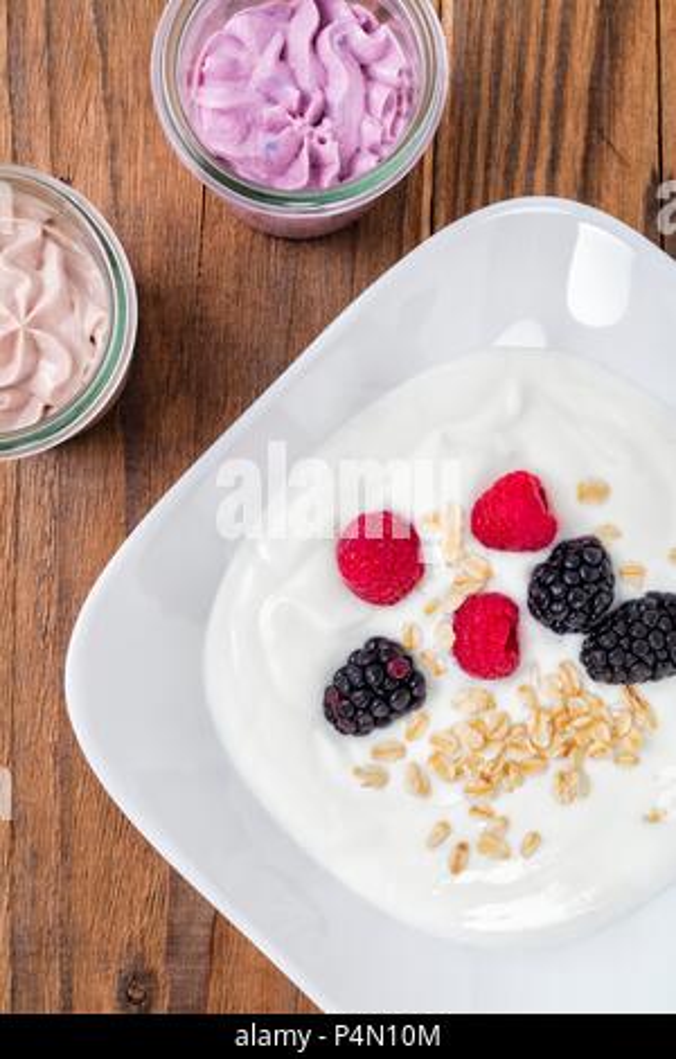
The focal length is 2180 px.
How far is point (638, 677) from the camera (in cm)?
51.7
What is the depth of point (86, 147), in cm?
54.3
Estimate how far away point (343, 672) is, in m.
0.517
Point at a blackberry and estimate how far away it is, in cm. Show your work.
Pixel: (375, 688)
Edges: (330, 722), (411, 661)
Size in pixels = sqrt((411 - 330)**2 + (722 - 661)**2) = 101 px
True size ~ 2.4 cm
Distance from the camera = focal length * true size / size in pixels = 2180 * 2.4 / 101 = 51.8 cm
